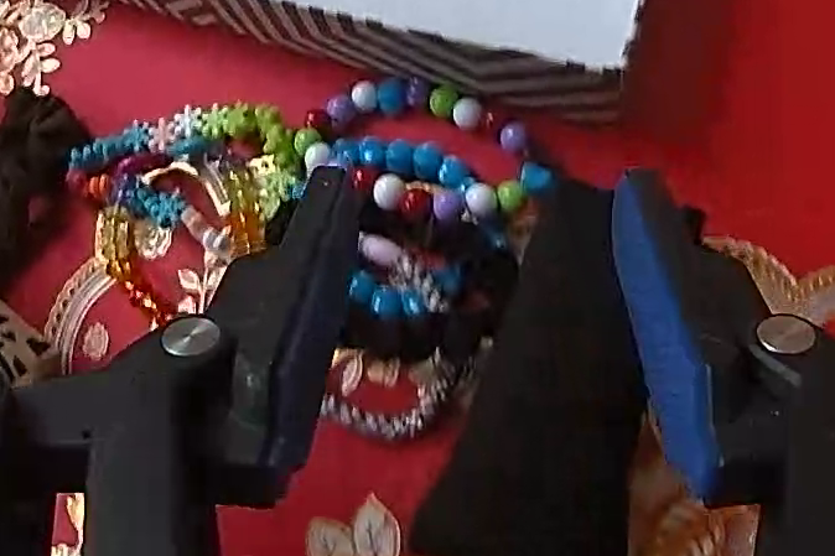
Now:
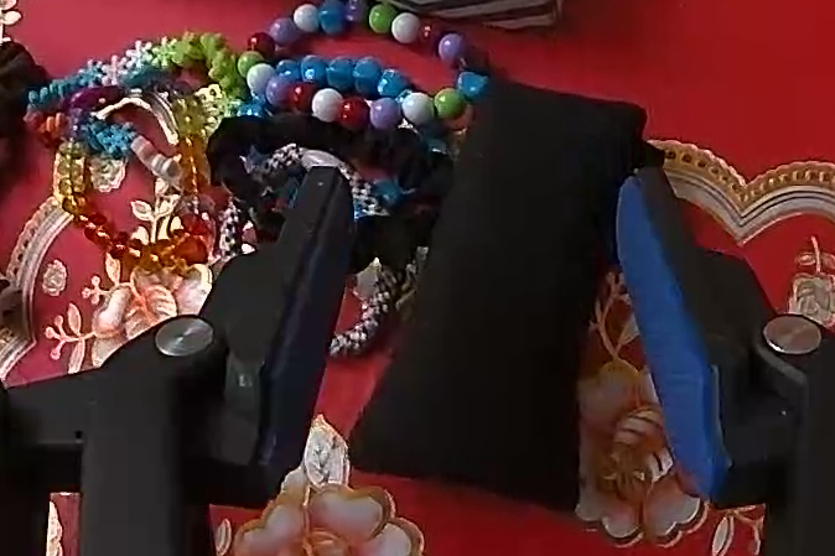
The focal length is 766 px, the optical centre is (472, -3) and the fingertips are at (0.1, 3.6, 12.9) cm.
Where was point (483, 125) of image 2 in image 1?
[544, 219]
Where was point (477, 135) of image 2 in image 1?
[538, 229]
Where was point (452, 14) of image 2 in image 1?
[517, 103]
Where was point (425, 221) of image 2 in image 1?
[487, 316]
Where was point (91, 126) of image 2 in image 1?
[137, 192]
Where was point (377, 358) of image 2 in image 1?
[431, 445]
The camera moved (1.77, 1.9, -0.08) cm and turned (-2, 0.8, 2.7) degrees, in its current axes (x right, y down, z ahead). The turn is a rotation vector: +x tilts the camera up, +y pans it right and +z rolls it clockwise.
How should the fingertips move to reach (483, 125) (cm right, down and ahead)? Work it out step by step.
Match in image 1: (544, 219)
Lens distortion: too large to triangulate
Depth by eye ~ 20.2 cm
Right of the camera = (x - centre x) * depth / focal length = (483 - 472) * 20.2 / 766 = 0.3 cm
Down from the camera = (y - centre y) * depth / focal length = (125 - (-3)) * 20.2 / 766 = 3.4 cm
From the fingertips = (right, down, depth) - fingertips = (0.3, 3.4, 20.2) - (0.1, 3.6, 12.9) = (0.2, -0.2, 7.3) cm
Would the fingertips close on that exact spot? no
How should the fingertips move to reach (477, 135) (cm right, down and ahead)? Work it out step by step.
Match in image 1: (538, 229)
Lens distortion: too large to triangulate
Depth by eye ~ 20.1 cm
Right of the camera = (x - centre x) * depth / focal length = (477 - 472) * 20.1 / 766 = 0.1 cm
Down from the camera = (y - centre y) * depth / focal length = (135 - (-3)) * 20.1 / 766 = 3.6 cm
From the fingertips = (right, down, depth) - fingertips = (0.1, 3.6, 20.1) - (0.1, 3.6, 12.9) = (0.0, 0.0, 7.2) cm
Would the fingertips close on that exact spot? no
